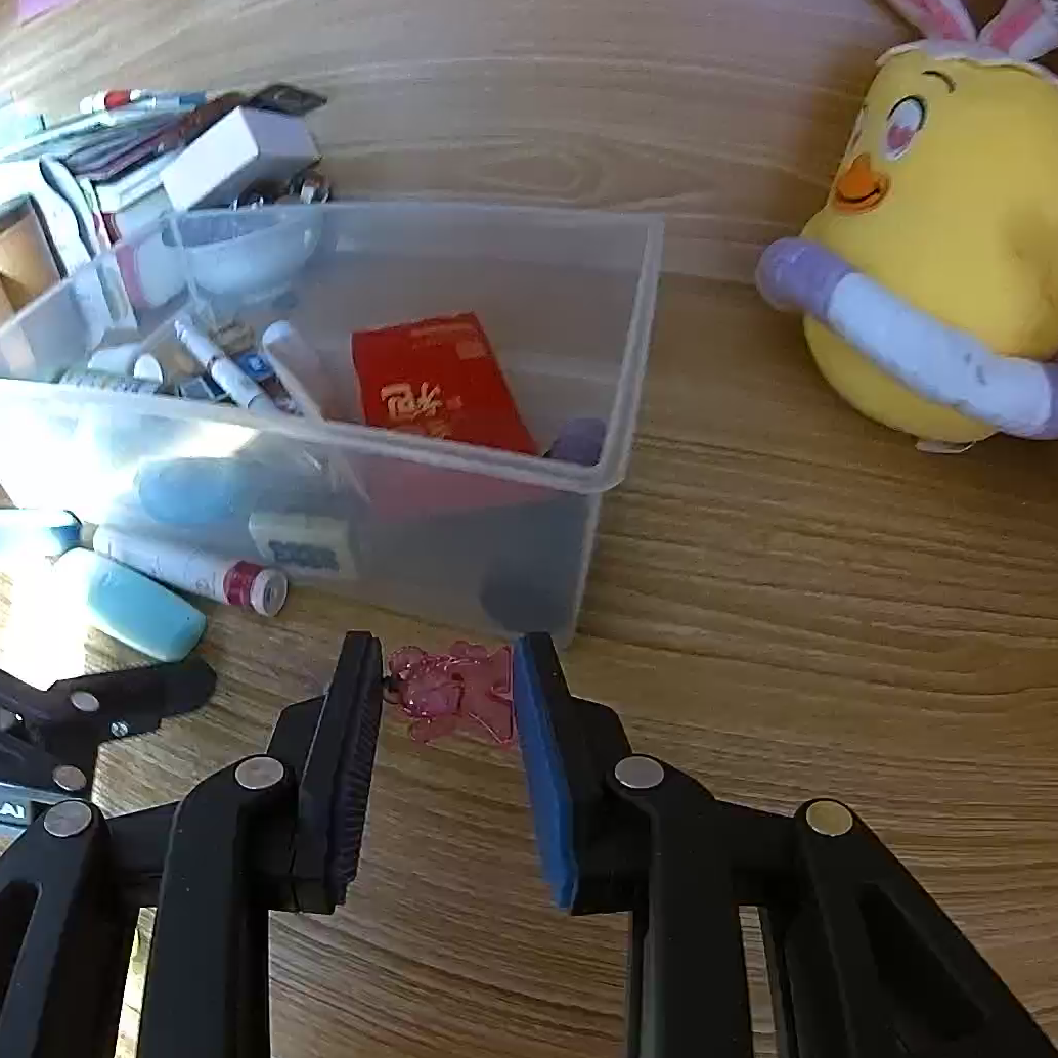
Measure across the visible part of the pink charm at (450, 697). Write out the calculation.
Real size ~ 1.9 cm
Endpoints: (449, 734), (453, 643)
Apparent size = sqrt((453 - 449)**2 + (734 - 643)**2) = 91 px
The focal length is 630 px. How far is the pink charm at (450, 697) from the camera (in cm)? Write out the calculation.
Distance from the camera = focal length * real size / apparent size = 630 * 1.9 / 91 = 13.2 cm
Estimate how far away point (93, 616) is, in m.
0.195
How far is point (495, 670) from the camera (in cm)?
12.4
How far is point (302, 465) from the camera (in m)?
0.156
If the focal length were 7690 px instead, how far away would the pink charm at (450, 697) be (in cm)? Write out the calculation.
Distance from the camera = focal length * real size / apparent size = 7690 * 1.9 / 91 = 160.6 cm
